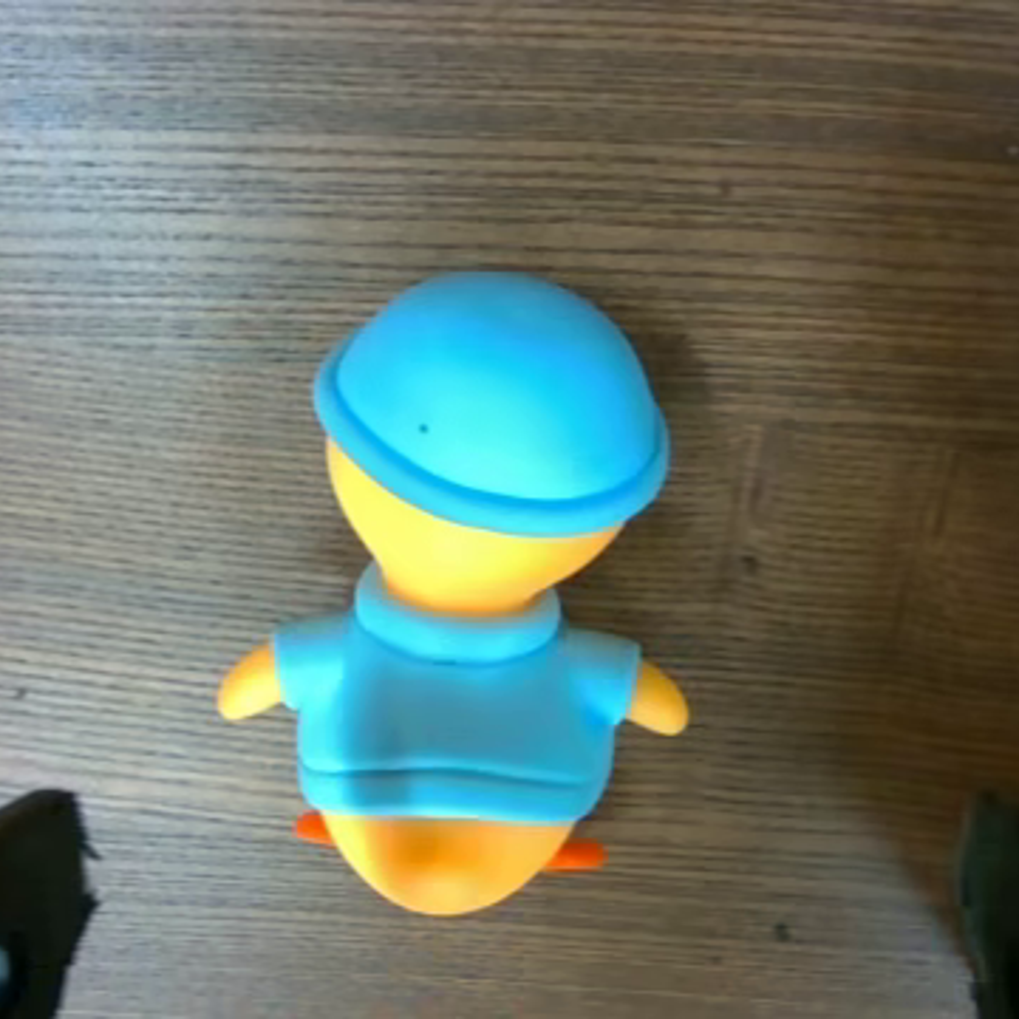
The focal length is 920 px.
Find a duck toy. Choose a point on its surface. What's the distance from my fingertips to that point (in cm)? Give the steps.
Where the fingertips would meet: pixel (517, 837), depth ≈ 9.5 cm
Duck toy: pixel (488, 411), depth ≈ 12.4 cm
Forward = object depth - fingertip depth = 12.4 - 9.5 = 2.9 cm
Right of the fingertips ≈ -0.4 cm
Down from the fingertips ≈ -4.7 cm
Straight-line distance = sqrt(forward^2 + right^2 + down^2) = sqrt(2.9^2 + (-0.4)^2 + (-4.7)^2) = 5.5 cm
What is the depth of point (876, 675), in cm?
18.5
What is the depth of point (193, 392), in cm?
17.0
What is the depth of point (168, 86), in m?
0.15
